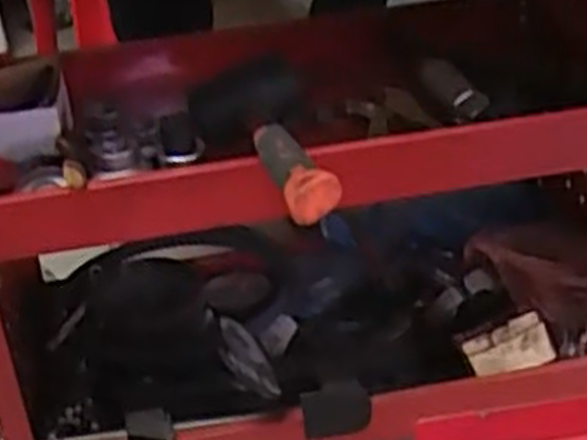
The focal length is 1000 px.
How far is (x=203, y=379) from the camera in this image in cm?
108.8

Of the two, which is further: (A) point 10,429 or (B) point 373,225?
(B) point 373,225

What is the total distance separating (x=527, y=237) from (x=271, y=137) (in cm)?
45.8

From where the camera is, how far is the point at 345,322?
122.2 cm

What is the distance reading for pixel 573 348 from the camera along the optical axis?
1086mm

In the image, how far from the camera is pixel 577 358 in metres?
1.081

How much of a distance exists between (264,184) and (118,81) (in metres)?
0.465

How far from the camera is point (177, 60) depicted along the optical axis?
122.4 centimetres

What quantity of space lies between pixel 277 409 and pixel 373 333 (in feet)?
0.666

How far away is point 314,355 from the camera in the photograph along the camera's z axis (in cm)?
114.5

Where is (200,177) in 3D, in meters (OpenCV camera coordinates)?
(-0.079, -0.035, 0.861)

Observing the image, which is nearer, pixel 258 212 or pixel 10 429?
pixel 258 212

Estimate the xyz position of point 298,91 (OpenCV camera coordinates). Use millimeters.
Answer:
(6, -132, 1062)

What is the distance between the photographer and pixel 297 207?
2.453 feet

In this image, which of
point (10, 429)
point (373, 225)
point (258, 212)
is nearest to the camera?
point (258, 212)

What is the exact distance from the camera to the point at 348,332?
3.966ft

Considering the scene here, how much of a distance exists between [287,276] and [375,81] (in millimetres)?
302

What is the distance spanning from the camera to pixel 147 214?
85.9 cm

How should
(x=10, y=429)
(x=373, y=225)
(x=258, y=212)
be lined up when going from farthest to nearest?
(x=373, y=225)
(x=10, y=429)
(x=258, y=212)

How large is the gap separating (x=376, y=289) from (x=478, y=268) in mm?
156

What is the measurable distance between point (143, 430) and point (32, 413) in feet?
0.429

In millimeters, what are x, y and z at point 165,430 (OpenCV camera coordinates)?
(-124, 205, 965)
